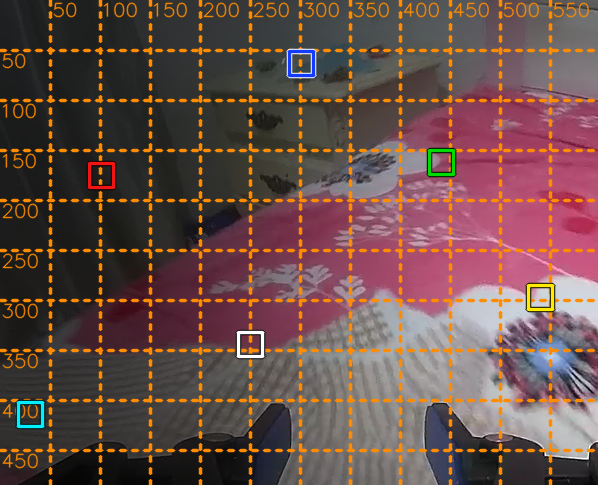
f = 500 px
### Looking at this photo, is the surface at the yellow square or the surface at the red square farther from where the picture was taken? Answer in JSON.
{"value": "surface at the red square"}

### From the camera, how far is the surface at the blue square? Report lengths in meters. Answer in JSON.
{"value_m": 1.353}

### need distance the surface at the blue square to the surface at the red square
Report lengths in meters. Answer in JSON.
{"value_m": 0.629}

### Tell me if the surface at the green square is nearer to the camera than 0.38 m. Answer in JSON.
{"value": false}

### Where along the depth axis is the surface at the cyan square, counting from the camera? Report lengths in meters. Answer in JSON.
{"value_m": 0.449}

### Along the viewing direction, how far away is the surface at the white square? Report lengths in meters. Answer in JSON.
{"value_m": 0.506}

